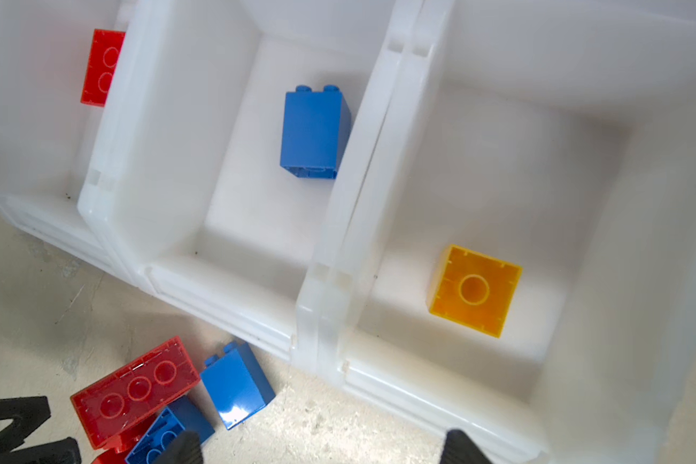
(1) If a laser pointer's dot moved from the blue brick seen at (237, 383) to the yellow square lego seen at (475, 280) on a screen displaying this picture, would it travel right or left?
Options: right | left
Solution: right
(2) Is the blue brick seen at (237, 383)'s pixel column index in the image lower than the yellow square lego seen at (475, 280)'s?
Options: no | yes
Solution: yes
